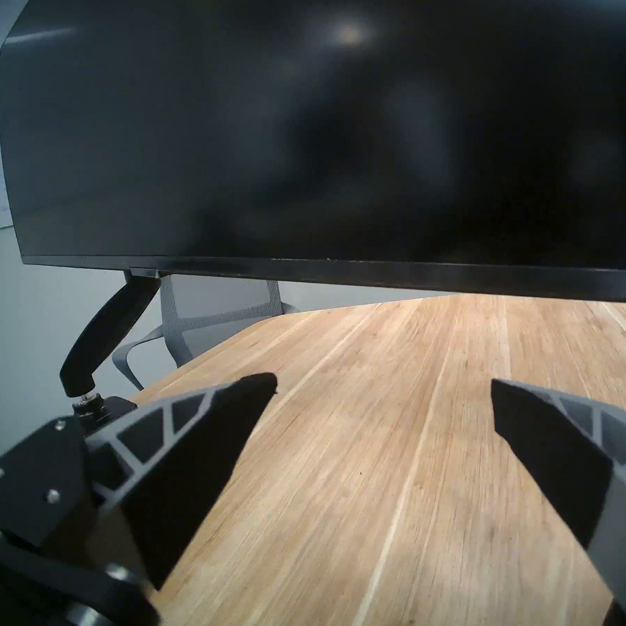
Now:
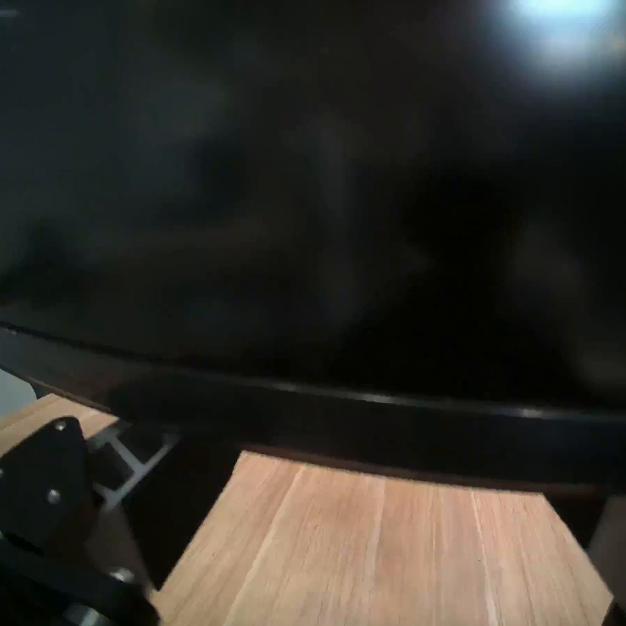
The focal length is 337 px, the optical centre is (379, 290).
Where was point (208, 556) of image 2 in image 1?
[388, 428]
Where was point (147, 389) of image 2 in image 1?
[463, 236]
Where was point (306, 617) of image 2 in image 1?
[471, 457]
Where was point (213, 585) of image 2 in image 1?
[397, 445]
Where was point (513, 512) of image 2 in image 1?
[617, 391]
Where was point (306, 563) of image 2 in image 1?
[462, 426]
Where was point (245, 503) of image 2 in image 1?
[405, 395]
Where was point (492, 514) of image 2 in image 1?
[600, 393]
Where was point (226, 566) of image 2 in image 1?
[403, 432]
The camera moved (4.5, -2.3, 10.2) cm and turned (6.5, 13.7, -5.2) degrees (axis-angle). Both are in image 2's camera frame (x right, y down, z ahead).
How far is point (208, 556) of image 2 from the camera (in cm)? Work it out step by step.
Same point in image 1: (388, 428)
Lens distortion: too large to triangulate
Estimated depth ~ 22.4 cm
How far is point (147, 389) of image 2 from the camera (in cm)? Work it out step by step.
Same point in image 1: (463, 236)
Lens distortion: too large to triangulate
Estimated depth ~ 5.7 cm
